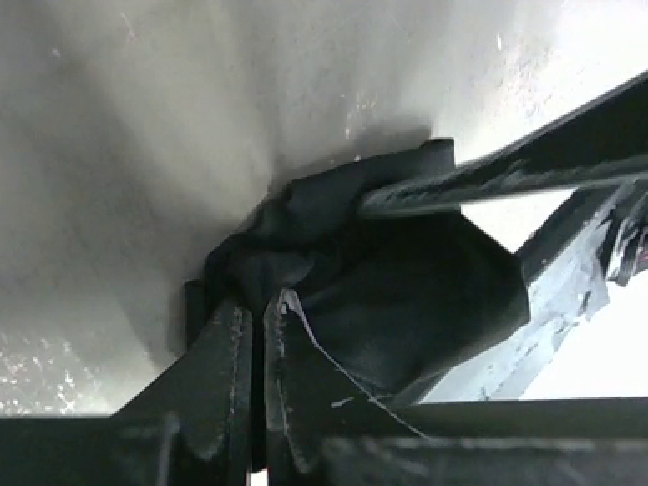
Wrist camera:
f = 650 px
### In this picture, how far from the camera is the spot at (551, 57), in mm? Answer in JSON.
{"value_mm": 229}

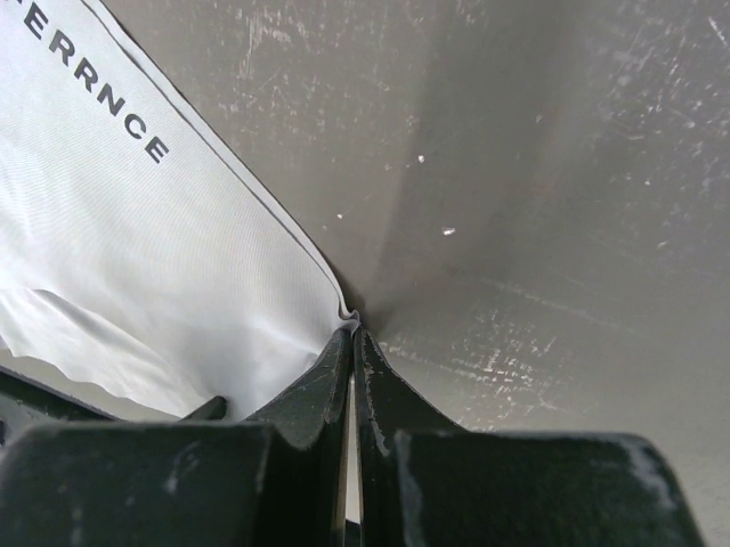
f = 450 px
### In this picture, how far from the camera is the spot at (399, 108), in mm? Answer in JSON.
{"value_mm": 101}

